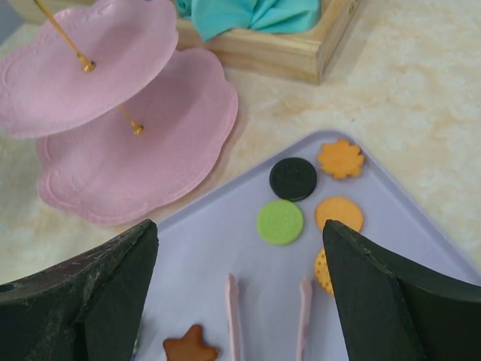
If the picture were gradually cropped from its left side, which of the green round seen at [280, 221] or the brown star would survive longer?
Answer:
The green round
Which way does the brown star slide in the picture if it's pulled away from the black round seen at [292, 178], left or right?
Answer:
Left
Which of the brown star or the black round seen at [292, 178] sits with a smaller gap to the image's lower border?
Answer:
The brown star
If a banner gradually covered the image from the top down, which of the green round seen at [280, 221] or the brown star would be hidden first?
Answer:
The green round
